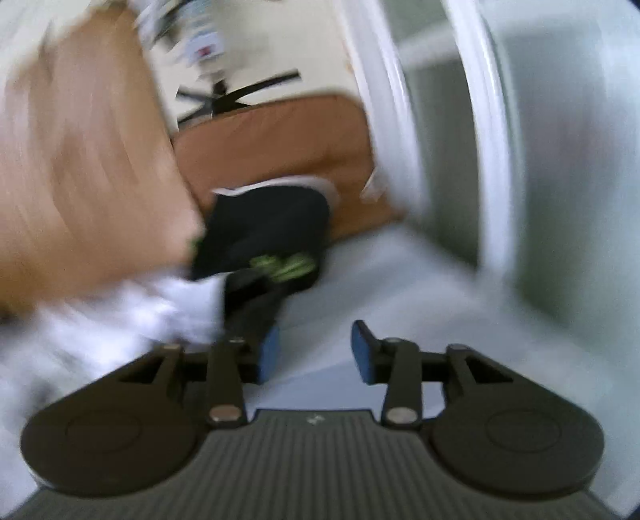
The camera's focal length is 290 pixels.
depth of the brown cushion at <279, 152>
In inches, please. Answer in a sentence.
The brown cushion at <279, 152> is at a depth of 19.5 inches.
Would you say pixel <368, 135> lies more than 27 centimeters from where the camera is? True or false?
True
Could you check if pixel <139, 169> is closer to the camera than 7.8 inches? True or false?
False
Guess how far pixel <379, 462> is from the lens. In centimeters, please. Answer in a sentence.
In this image, the depth of pixel <379, 462> is roughly 4.3 centimeters.
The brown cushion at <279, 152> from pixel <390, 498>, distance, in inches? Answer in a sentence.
The vector from the brown cushion at <279, 152> to pixel <390, 498> has a length of 20.5 inches.
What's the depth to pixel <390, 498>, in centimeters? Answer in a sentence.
Pixel <390, 498> lies at roughly 3.5 centimeters from the camera.
